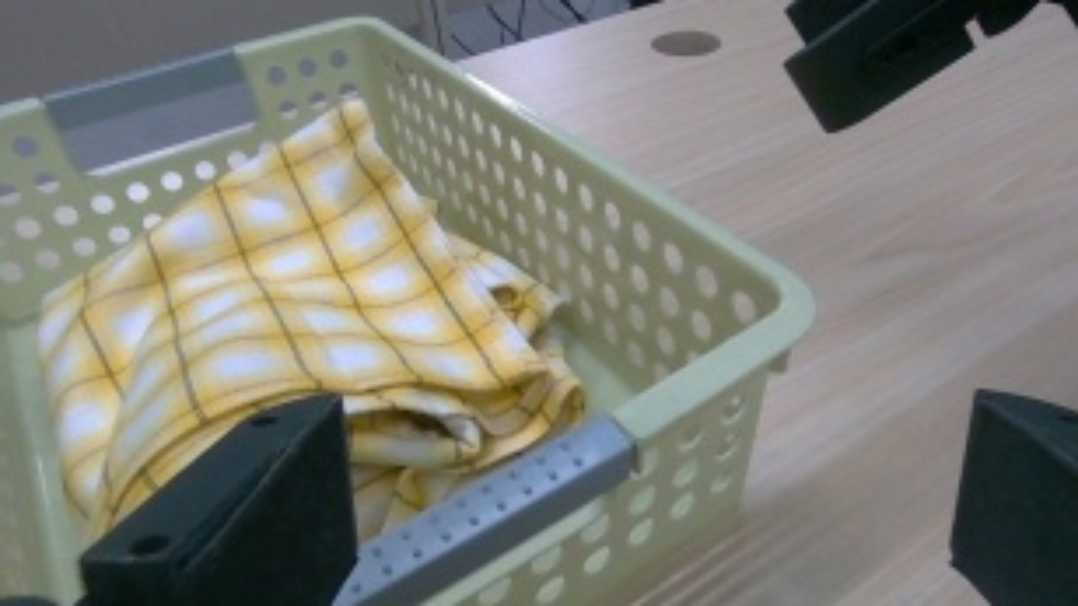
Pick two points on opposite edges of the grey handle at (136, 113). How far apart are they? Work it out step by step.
Physical size ≈ 7.8 cm
Edge pixels: (62, 136), (246, 81)
Size in pixels = √((246 − 62)² + (136 − 81)²) = 192 px
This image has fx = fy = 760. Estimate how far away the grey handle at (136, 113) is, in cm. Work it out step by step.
Distance from the camera = focal length × physical size ÷ size in pixels = 760 × 7.8 ÷ 192 = 30.9 cm
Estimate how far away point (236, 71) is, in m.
0.34
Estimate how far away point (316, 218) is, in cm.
30.4
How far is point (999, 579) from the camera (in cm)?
8.8
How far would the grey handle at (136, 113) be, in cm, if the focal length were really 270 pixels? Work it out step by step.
Distance from the camera = focal length × physical size ÷ size in pixels = 270 × 7.8 ÷ 192 = 11.0 cm
